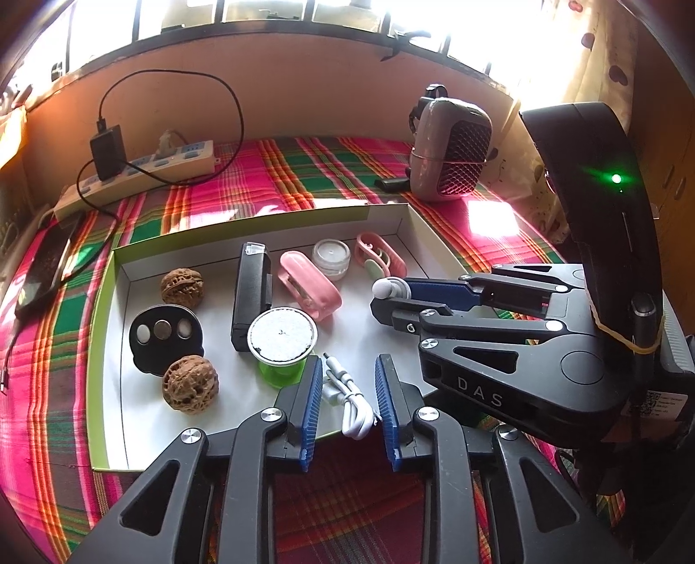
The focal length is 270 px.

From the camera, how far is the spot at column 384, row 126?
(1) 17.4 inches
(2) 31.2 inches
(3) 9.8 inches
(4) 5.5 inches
(1)
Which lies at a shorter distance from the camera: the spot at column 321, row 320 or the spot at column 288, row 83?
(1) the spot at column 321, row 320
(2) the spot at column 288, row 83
(1)
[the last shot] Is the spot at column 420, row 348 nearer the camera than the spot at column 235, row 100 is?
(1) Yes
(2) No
(1)
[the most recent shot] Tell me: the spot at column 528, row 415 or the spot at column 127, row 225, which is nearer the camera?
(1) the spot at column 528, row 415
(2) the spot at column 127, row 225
(1)
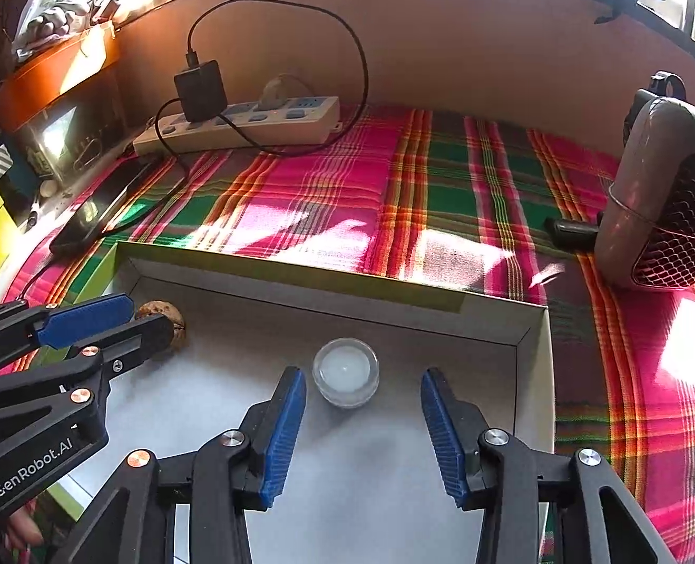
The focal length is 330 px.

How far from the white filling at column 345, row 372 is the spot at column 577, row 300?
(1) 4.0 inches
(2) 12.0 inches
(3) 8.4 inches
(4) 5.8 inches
(4)
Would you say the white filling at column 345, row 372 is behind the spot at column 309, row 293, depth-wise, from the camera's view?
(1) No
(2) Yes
(1)
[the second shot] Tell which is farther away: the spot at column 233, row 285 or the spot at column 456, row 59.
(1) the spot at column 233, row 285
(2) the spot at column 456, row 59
(2)
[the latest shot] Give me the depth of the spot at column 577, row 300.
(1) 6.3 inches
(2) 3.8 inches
(1)
